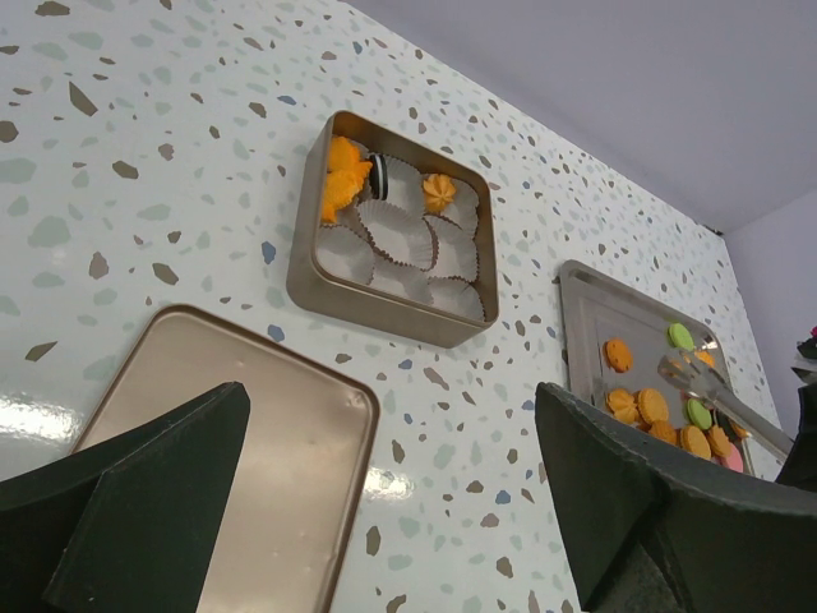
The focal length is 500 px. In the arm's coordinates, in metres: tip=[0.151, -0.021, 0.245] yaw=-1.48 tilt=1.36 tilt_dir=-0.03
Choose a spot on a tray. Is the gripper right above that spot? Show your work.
Tray: pixel (276, 561)
Going straight down, the gripper lands at: (218, 492)
Offset right in the image ≈ 0.044 m
Offset up in the image ≈ -0.041 m
Image right, in the arm's axes = (cos(yaw), sin(yaw)) = (cos(-1.48), sin(-1.48)) = (0.091, -0.996)
Image up, in the arm's axes = (-sin(yaw), cos(yaw)) = (0.996, 0.091)
Move = offset right * image right + offset up * image up = 0.044 * (0.091, -0.996) + (-0.041) * (0.996, 0.091) = (-0.037, -0.048) m
Goal = tip + move = (0.151, -0.021) + (-0.037, -0.048) = (0.114, -0.069) m
Length of the move = sqrt((-0.037)^2 + (-0.048)^2) = 0.061 m
Lined up (within 0.02 m)? 0.061 >= 0.02, so no
